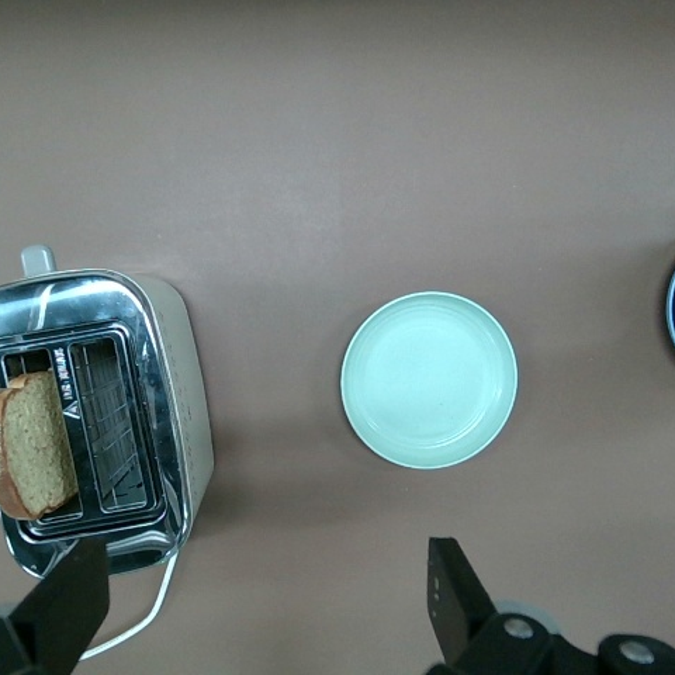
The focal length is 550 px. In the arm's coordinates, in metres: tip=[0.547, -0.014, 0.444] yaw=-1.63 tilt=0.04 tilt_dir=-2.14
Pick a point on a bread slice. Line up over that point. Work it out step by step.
Bread slice: pixel (23, 422)
Spot straight below the gripper: (280, 355)
Error right in the image ≈ -0.191 m
Error up in the image ≈ -0.019 m
Image right, in the arm's axes = (cos(yaw), sin(yaw)) = (cos(-1.63), sin(-1.63)) = (-0.059, -0.998)
Image up, in the arm's axes = (-sin(yaw), cos(yaw)) = (0.998, -0.059)
Move = error right * image right + error up * image up = -0.191 * (-0.059, -0.998) + (-0.019) * (0.998, -0.059) = (-0.008, 0.192) m
Goal = tip + move = (0.547, -0.014) + (-0.008, 0.192) = (0.539, 0.178) m
Distance to move = sqrt((-0.008)^2 + 0.192^2) = 0.192 m
Already lined up (within 0.02 m)? 0.192 >= 0.02, so no
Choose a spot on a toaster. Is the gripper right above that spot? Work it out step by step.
Toaster: pixel (110, 331)
Spot straight below the gripper: (280, 355)
Error right in the image ≈ -0.130 m
Error up in the image ≈ 0.046 m
Image right, in the arm's axes = (cos(yaw), sin(yaw)) = (cos(-1.63), sin(-1.63)) = (-0.059, -0.998)
Image up, in the arm's axes = (-sin(yaw), cos(yaw)) = (0.998, -0.059)
Move = error right * image right + error up * image up = -0.130 * (-0.059, -0.998) + 0.046 * (0.998, -0.059) = (0.054, 0.127) m
Goal = tip + move = (0.547, -0.014) + (0.054, 0.127) = (0.601, 0.113) m
Distance to move = sqrt(0.054^2 + 0.127^2) = 0.138 m
Lined up (within 0.02 m)? 0.138 >= 0.02, so no
